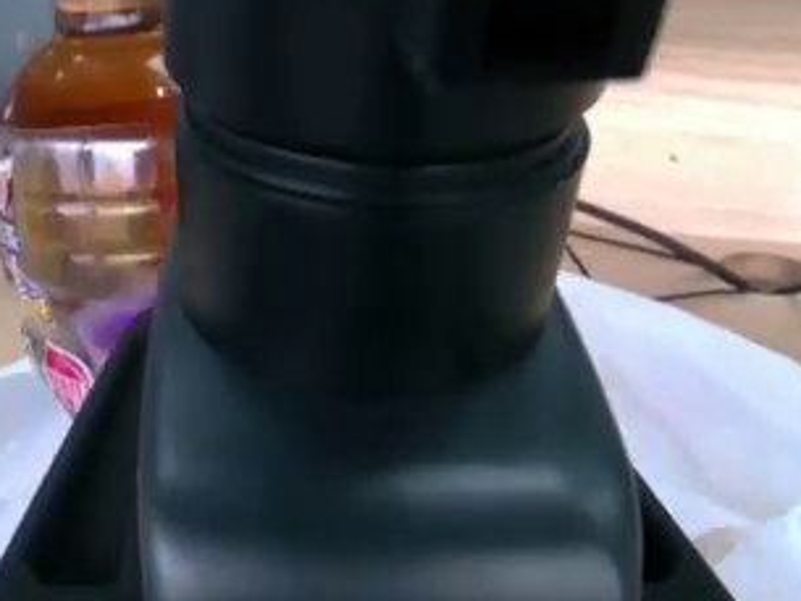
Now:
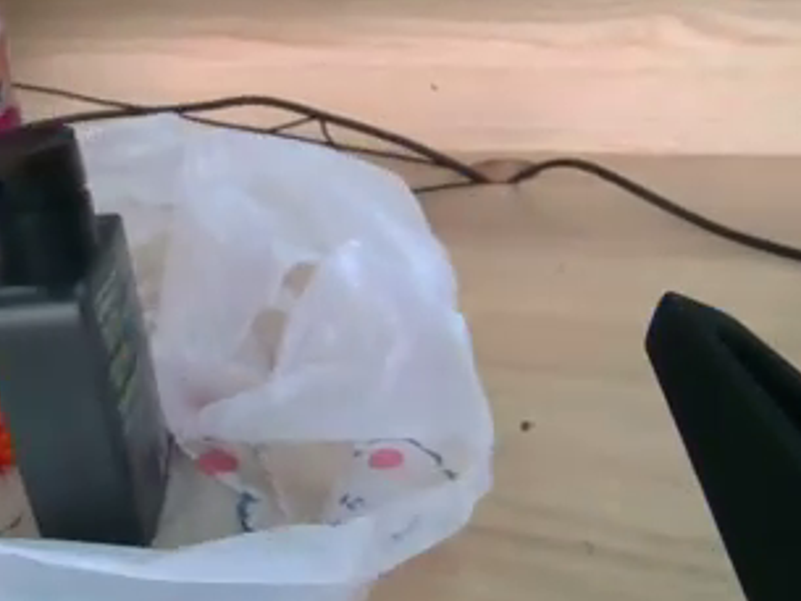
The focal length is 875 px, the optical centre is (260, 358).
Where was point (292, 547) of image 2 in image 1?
out of view
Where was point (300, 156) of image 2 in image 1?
[639, 323]
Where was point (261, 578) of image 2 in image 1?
out of view
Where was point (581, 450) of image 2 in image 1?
out of view
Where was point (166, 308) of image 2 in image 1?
hidden
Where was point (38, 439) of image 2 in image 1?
out of view
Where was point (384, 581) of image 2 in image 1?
out of view
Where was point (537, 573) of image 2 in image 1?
out of view
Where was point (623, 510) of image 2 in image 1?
out of view
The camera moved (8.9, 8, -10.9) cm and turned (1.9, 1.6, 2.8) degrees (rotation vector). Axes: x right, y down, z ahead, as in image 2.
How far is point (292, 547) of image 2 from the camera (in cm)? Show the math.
In image 1: out of view, so can't triangulate
Estimated depth ≈ 23.3 cm
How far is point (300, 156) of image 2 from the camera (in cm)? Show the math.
In image 1: (639, 323)
Lens distortion: small
With the camera's turn undone = (639, 323) rotated by (-1.9, -1.6, -2.8) degrees = (609, 335)
Parallax in x = 609 − 300 = 309 px
Pixels from centre = 609 − 260 = 349 px
Depth = (focal length × move right − pixels from centre × move ahead) / parallax = (875 × 8.9 − 349 × (-10.9)) / 309 = (7787.5 − (-3804.1)) / 309 = 11591.6 / 309 = 37.5 cm
